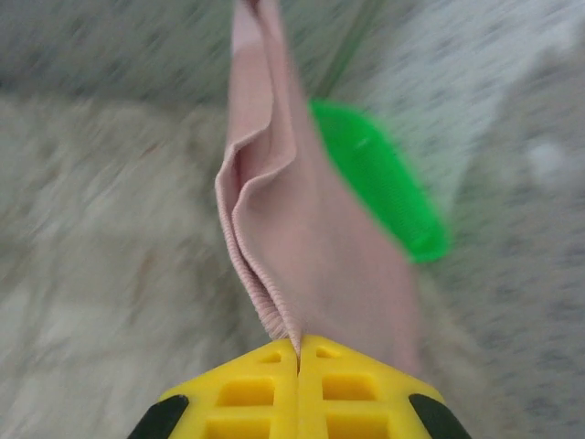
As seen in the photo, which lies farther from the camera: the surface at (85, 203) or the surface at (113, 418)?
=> the surface at (85, 203)
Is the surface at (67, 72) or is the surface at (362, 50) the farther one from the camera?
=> the surface at (362, 50)
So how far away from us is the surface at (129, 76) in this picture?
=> approx. 26.0 in
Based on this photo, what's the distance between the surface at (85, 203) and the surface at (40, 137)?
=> approx. 5.4 in
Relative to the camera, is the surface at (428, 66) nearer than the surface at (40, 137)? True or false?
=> false
